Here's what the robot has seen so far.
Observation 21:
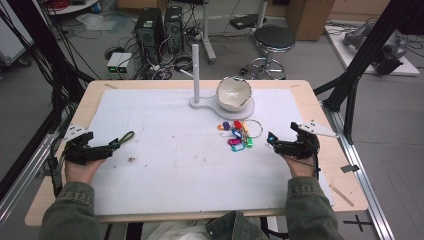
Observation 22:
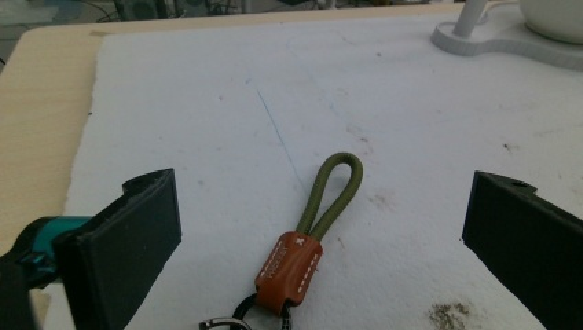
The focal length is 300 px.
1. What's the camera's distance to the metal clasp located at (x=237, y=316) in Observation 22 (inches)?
5.4
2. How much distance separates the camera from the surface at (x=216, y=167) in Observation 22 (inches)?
7.9
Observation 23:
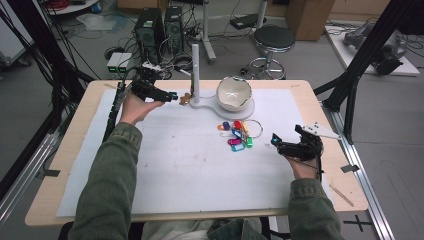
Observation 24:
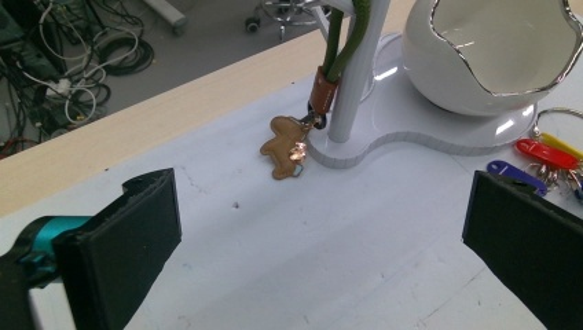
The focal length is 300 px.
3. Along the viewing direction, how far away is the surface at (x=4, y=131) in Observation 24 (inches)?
40.7
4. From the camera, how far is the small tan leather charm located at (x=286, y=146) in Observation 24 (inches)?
10.5
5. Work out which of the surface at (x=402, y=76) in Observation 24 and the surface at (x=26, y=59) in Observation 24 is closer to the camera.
surface at (x=402, y=76) in Observation 24
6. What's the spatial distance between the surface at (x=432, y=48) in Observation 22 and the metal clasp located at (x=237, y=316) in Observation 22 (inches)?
13.6
